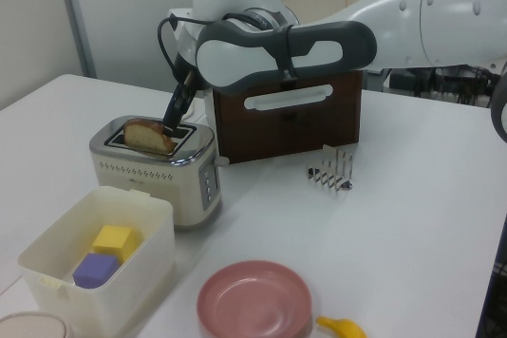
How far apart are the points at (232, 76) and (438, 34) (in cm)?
26.4
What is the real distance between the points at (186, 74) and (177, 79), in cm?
2.5
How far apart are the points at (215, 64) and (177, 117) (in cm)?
22.5
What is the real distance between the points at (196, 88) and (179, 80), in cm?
3.0
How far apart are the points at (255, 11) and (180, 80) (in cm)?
20.1
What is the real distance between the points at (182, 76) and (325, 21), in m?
0.320
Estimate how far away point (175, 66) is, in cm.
96.6
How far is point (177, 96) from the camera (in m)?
0.981
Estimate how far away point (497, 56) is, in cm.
64.7
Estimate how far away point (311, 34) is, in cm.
70.2
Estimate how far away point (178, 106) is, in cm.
96.5
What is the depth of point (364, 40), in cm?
67.6
